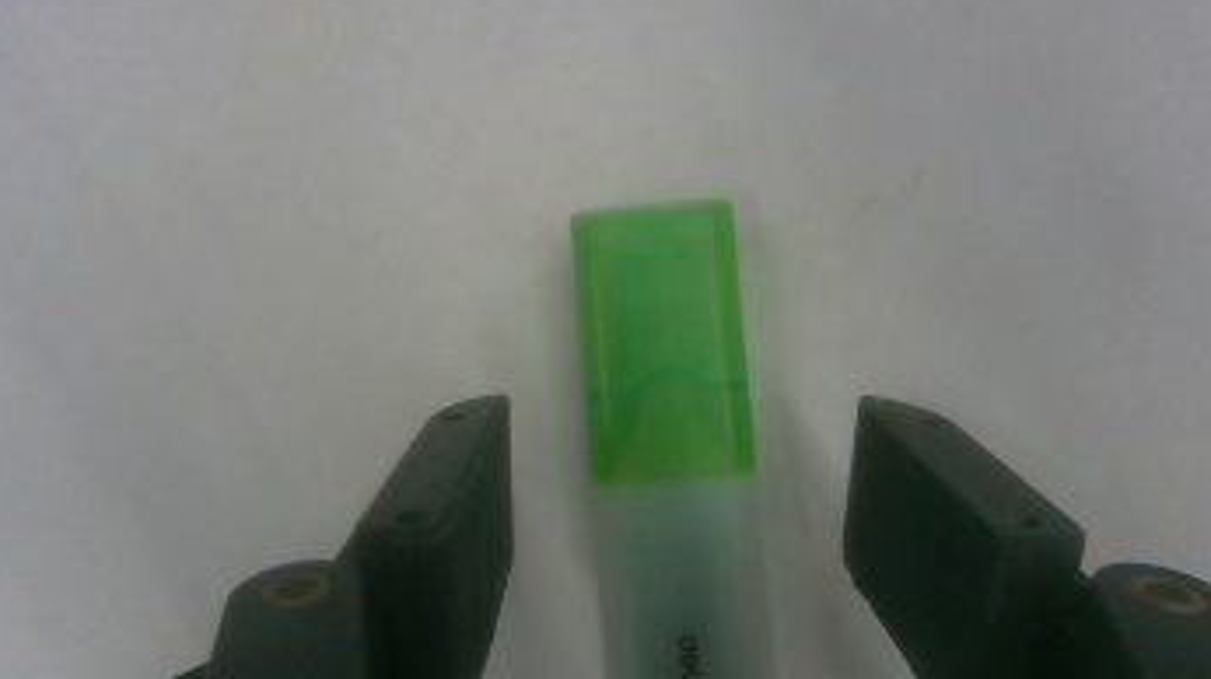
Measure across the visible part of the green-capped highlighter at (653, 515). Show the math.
Actual size: about 2.3 cm
Edges: (593, 520), (754, 507)
Apparent size = sqrt((754 - 593)^2 + (520 - 507)^2) = 162 px
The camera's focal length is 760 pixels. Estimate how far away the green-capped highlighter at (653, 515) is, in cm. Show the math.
Distance from the camera = focal length * actual size / apparent size = 760 * 2.3 / 162 = 10.8 cm
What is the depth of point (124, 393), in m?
0.127
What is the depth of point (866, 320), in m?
0.123
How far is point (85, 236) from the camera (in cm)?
12.8
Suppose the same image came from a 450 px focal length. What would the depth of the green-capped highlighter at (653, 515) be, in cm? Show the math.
Distance from the camera = focal length * actual size / apparent size = 450 * 2.3 / 162 = 6.4 cm
